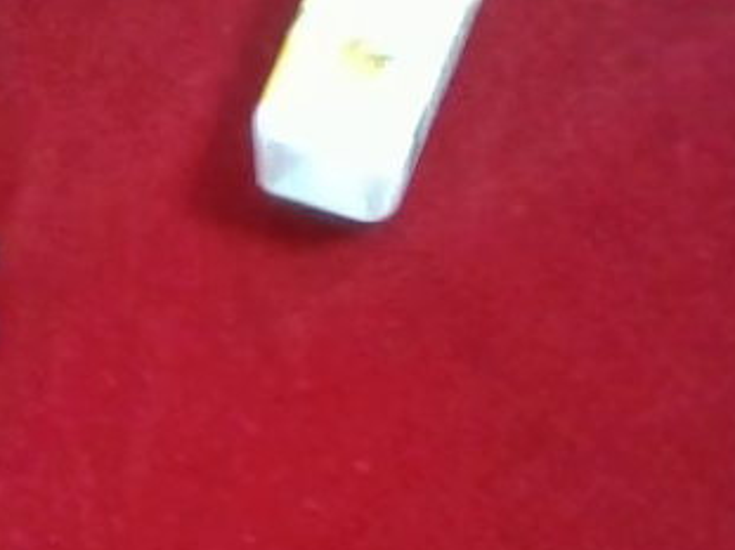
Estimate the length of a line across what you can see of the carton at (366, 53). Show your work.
True size: about 4.6 cm
Endpoints: (290, 23), (446, 86)
Apparent size = sqrt((446 - 290)^2 + (86 - 23)^2) = 168 px
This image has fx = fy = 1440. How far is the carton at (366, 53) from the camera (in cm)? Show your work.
Distance from the camera = focal length * true size / apparent size = 1440 * 4.6 / 168 = 39.4 cm
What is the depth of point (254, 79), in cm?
44.0
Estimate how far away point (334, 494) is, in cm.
40.2
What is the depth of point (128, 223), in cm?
43.0
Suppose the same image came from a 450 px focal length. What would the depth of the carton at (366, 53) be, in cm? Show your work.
Distance from the camera = focal length * true size / apparent size = 450 * 4.6 / 168 = 12.3 cm
